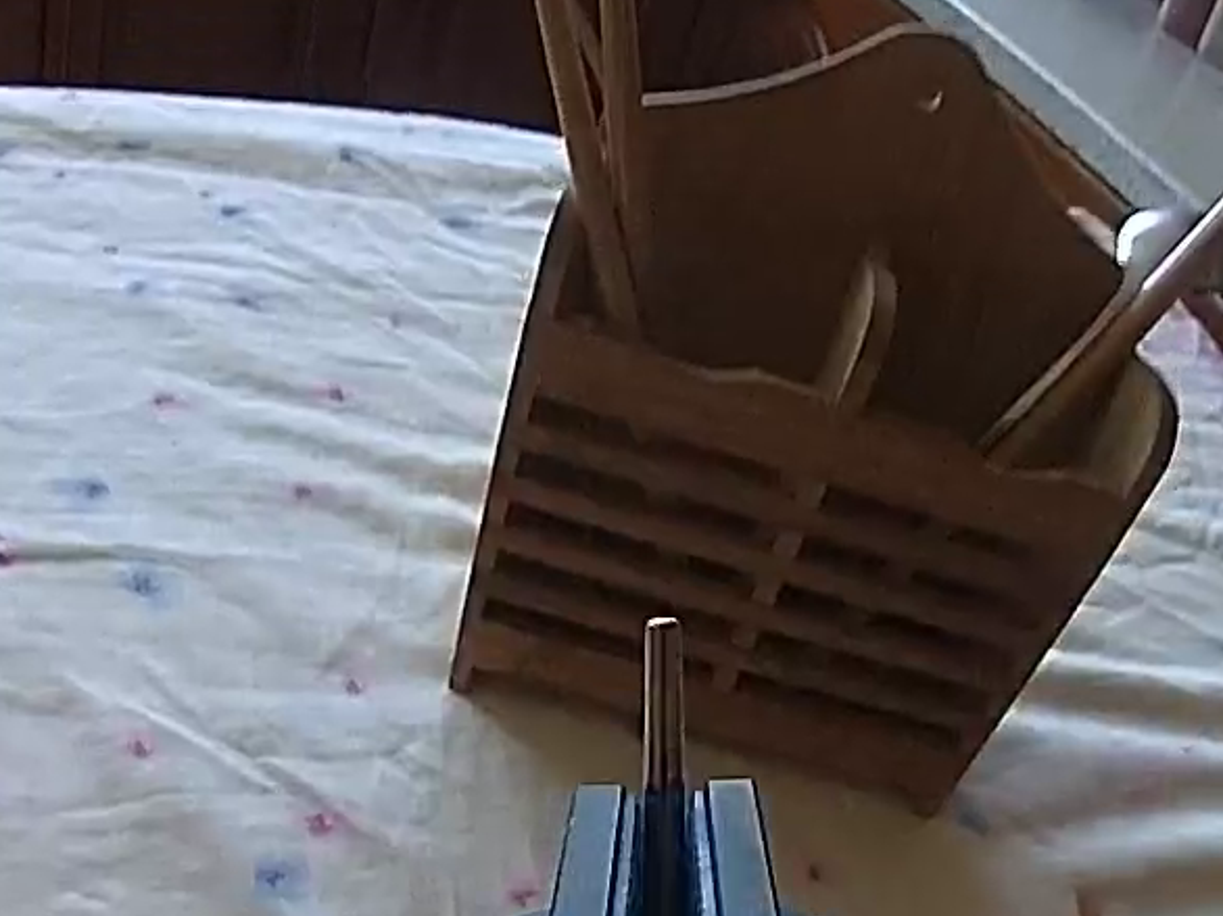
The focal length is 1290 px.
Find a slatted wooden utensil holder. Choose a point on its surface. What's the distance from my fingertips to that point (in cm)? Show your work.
Where the fingertips would meet: at (645, 828), depth ≈ 13.1 cm
Slatted wooden utensil holder: at (867, 585), depth ≈ 29.6 cm
Ahead = object depth − fingertip depth = 29.6 − 13.1 = 16.5 cm
Right of the fingertips ≈ 5.1 cm
Down from the fingertips ≈ -1.3 cm
Total distance = √(ahead² + right² + down²) = √(16.5² + 5.1² + (-1.3)²) = 17.3 cm
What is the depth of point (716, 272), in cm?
31.3
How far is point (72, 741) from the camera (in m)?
0.278
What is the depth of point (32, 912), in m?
0.242
